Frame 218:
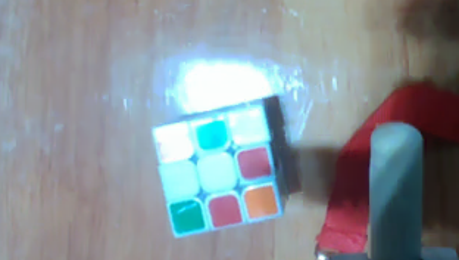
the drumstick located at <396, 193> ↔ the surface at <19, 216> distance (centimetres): 28
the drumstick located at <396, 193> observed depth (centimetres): 16
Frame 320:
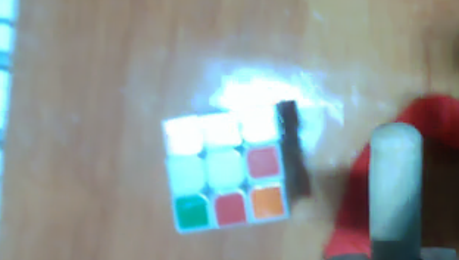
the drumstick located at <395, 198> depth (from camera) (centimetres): 16
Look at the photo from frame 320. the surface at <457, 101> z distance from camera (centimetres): 34
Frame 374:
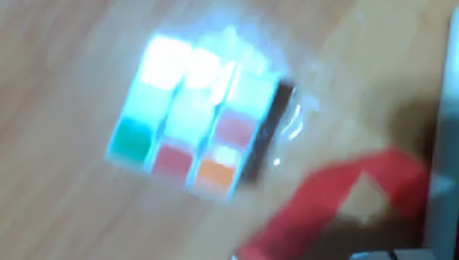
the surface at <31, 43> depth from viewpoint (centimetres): 33
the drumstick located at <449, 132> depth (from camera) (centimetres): 31
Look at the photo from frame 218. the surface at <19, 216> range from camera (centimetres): 39
